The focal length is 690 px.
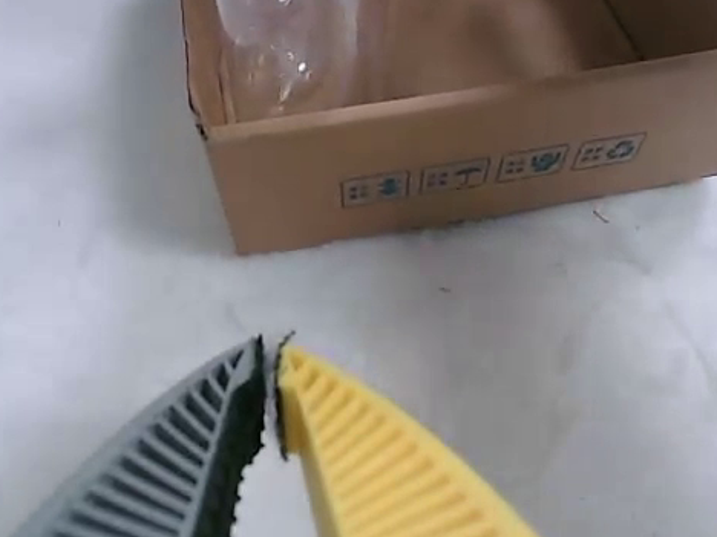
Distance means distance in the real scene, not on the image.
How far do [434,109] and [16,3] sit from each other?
0.22m

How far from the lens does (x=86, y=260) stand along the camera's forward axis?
21.5cm

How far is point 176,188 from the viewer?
231 mm

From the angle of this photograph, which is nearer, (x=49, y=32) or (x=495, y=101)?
(x=495, y=101)

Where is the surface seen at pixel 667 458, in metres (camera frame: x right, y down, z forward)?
(0.076, 0.047, 0.177)

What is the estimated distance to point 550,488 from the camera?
0.574ft

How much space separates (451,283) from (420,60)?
9.6cm

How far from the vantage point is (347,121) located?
0.17 meters

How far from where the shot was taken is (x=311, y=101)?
0.815 ft

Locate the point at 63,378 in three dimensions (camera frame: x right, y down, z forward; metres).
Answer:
(-0.083, 0.031, 0.193)

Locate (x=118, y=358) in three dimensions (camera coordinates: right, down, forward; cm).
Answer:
(-6.8, 2.6, 19.5)

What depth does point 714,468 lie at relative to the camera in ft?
0.57

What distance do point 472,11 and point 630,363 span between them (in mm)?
150

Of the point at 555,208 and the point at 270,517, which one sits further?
the point at 555,208

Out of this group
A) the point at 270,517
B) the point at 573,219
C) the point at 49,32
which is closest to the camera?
the point at 270,517

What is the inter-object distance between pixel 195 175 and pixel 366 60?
0.08 m

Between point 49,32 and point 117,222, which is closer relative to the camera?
point 117,222

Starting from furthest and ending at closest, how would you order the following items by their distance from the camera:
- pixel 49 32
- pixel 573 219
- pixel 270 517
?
1. pixel 49 32
2. pixel 573 219
3. pixel 270 517

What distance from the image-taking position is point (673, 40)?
0.775ft

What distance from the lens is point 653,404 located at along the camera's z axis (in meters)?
0.18

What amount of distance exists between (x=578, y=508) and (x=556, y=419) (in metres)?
0.02

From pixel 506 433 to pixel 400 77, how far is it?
0.13 meters

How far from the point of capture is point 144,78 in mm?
263
